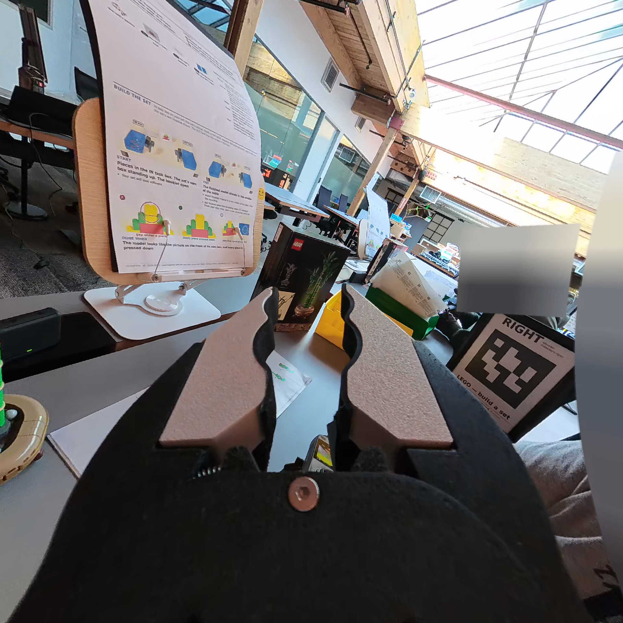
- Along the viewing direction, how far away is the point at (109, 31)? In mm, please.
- It's 309 mm away.
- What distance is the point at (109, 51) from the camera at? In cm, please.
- It's 30.9 cm away.
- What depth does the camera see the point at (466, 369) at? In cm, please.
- The camera is 78.4 cm from the point at (466, 369).
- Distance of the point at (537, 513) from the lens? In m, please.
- I'd say 0.051 m.
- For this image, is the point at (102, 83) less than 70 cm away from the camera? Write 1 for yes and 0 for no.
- 1
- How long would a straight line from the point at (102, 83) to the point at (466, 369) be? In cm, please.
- Somewhere around 96.3 cm.
